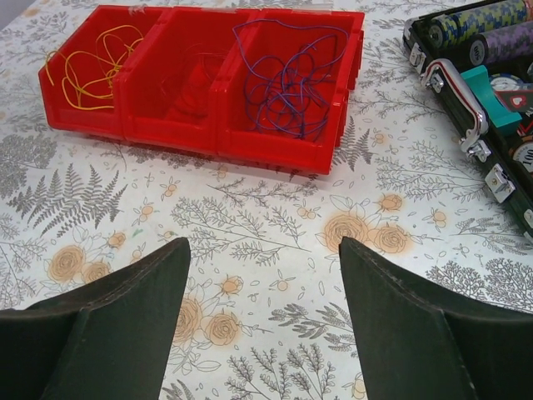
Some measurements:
From the fingertips, how far forward (along the gripper axis) is the red tray at 167,106 (millimeters)? Tell me briefly.

The red tray at 167,106: 284 millimetres.

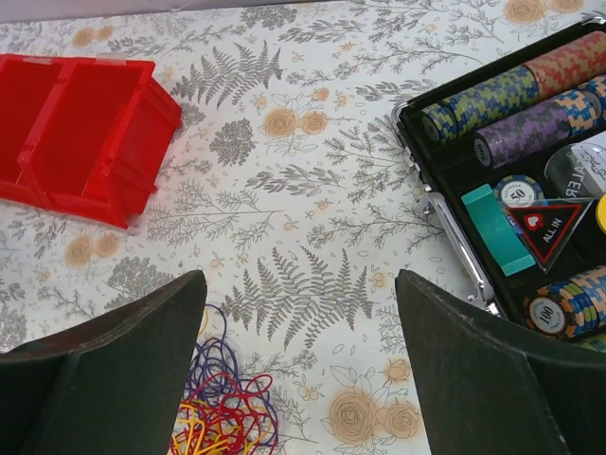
From the fingertips, how far forward (along the gripper axis) is the red tray at 91,123 (millimeters)? Tell me briefly.

The red tray at 91,123: 324 millimetres.

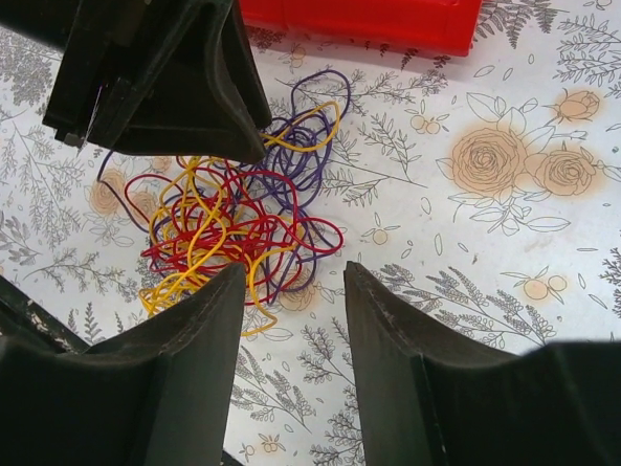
From the fingertips, how far forward (along the gripper axis) is the red tray at 421,5 (millimeters)? Tell me briefly.

The red tray at 421,5: 157 millimetres.

